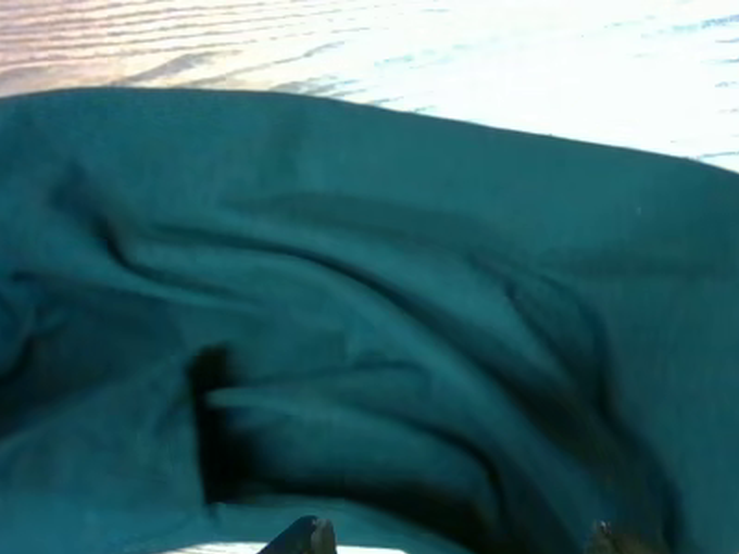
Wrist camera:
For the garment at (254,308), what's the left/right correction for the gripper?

It's 10.0 cm left.

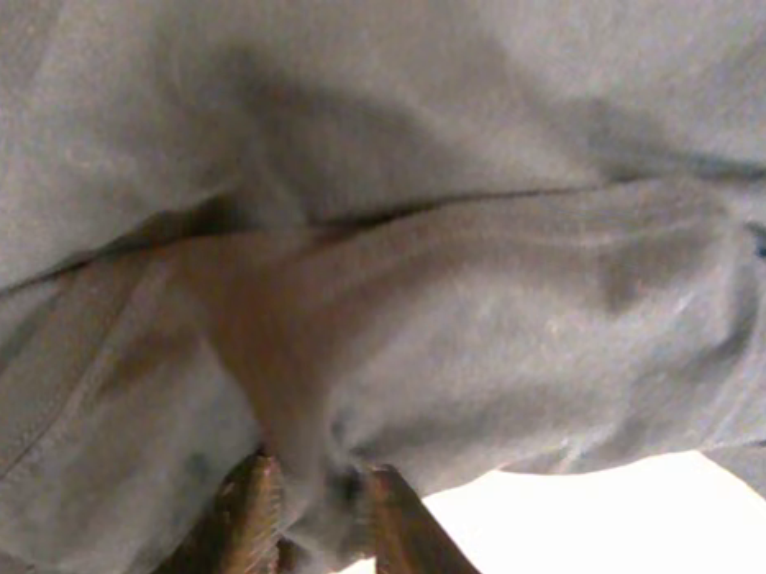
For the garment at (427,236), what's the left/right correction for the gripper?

It's 2.8 cm right.

